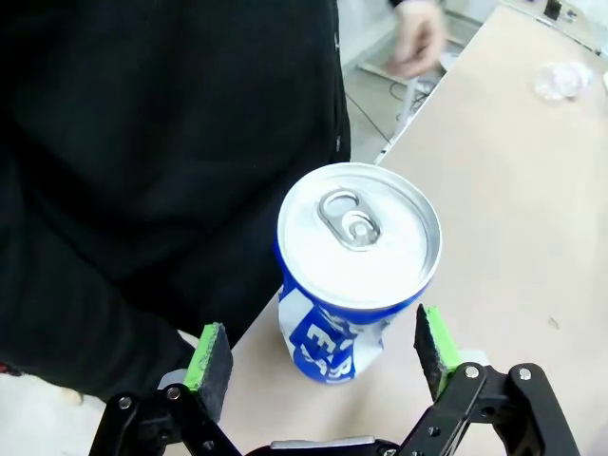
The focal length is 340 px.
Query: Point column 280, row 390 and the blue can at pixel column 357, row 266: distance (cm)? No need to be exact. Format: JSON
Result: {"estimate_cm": 13}
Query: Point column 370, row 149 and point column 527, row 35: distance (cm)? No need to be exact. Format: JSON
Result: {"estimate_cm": 100}
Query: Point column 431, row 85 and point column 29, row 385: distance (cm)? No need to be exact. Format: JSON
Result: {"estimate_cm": 252}
